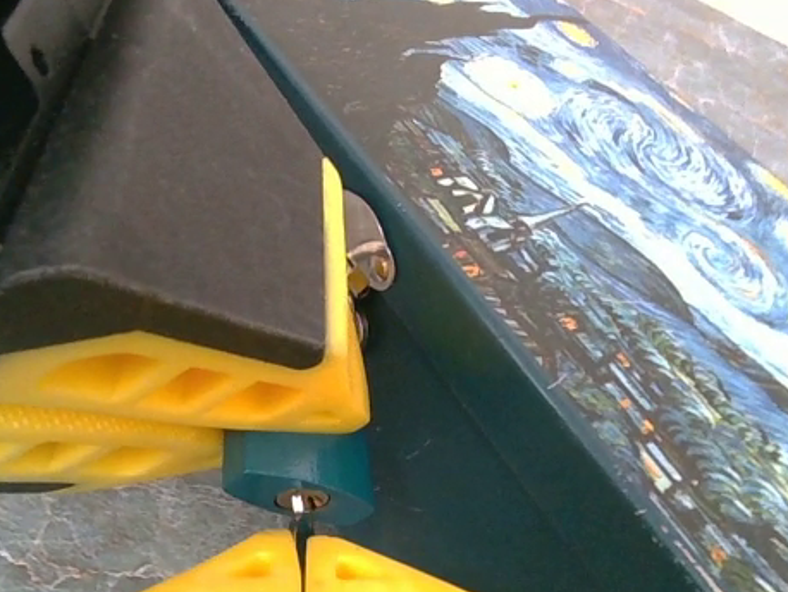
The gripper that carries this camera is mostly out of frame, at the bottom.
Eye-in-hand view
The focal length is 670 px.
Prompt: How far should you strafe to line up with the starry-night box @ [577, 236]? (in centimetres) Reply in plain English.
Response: Lining my fingers up with the starry-night box @ [577, 236] takes a sideways move of 5.0 cm to the right.

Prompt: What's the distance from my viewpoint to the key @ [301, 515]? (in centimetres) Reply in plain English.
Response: The key @ [301, 515] appears at a camera distance of 10.3 cm.

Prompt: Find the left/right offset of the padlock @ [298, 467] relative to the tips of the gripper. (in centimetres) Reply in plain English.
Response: To line the gripper up with the padlock @ [298, 467], it needs to move 0.2 cm to the left.

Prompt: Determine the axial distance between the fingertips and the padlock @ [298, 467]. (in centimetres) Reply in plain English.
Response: The forward distance from the fingertips along the tool axis to the padlock @ [298, 467] is 0.9 cm.

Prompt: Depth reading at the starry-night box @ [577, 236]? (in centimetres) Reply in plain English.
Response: The starry-night box @ [577, 236] sits 12.5 cm from the camera.

